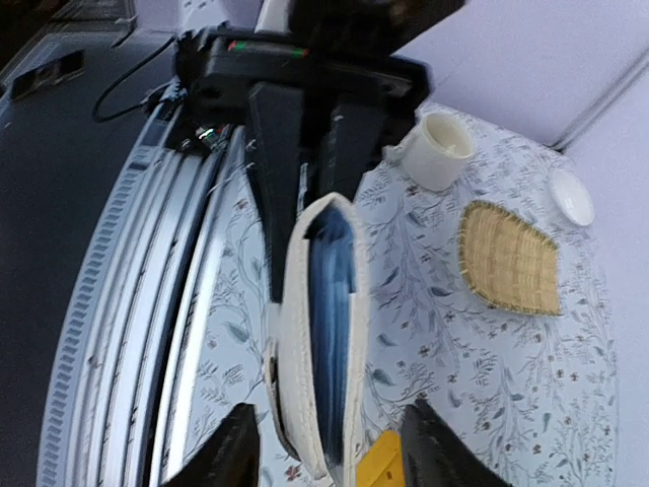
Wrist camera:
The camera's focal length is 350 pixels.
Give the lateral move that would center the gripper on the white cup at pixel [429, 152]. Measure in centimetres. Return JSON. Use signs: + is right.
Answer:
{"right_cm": 14.5}
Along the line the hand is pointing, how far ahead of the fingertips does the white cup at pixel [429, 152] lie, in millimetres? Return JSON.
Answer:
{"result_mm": 404}
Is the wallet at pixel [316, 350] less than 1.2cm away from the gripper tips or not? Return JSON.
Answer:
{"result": false}
